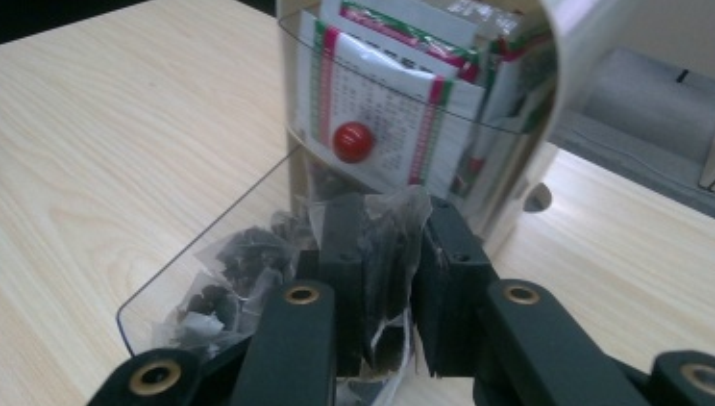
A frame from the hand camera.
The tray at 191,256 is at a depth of 217 mm.
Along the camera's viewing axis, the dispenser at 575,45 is 134 mm out.
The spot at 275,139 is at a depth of 381 mm.
